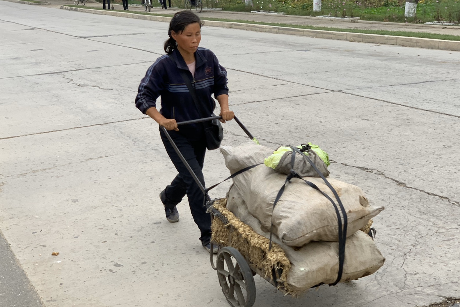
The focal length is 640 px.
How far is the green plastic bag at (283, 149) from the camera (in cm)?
343.0
